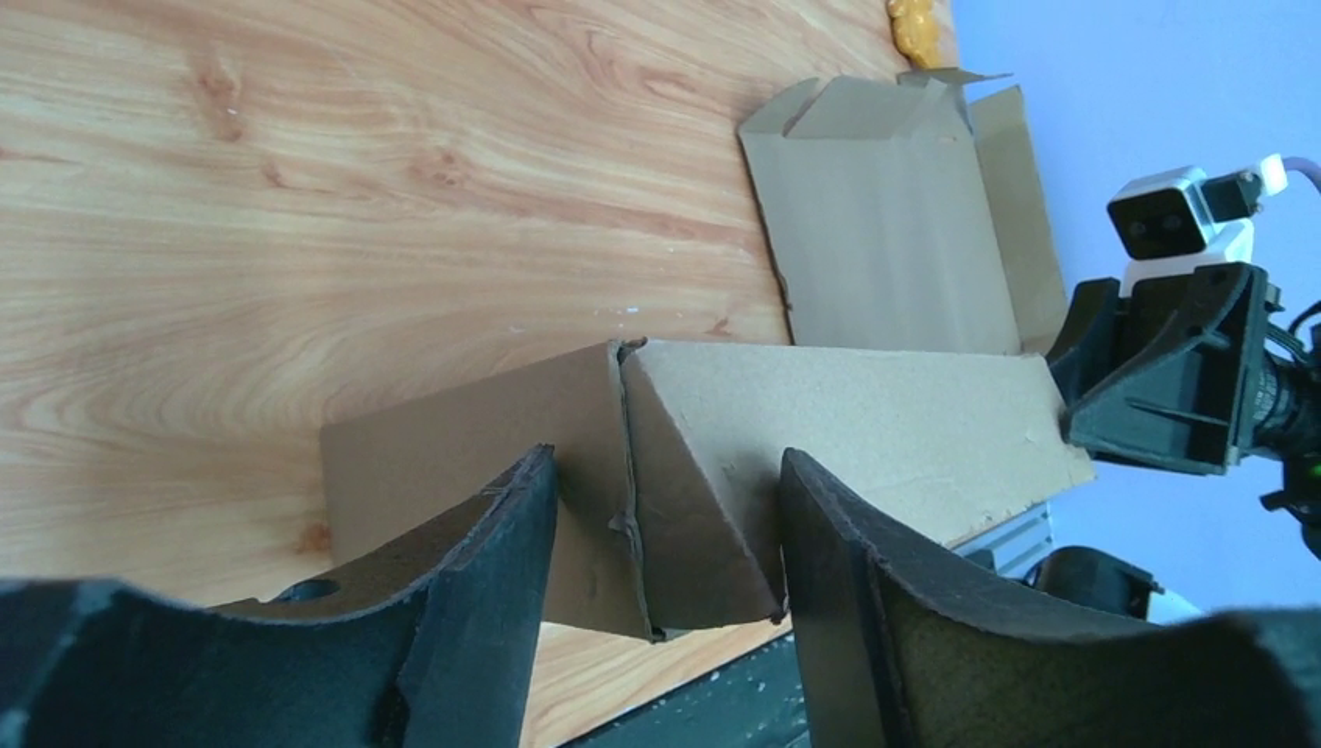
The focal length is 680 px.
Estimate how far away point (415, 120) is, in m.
0.305
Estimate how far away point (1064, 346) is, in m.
0.351
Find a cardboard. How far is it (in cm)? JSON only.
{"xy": [929, 427], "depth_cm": 20.5}
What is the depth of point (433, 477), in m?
0.196
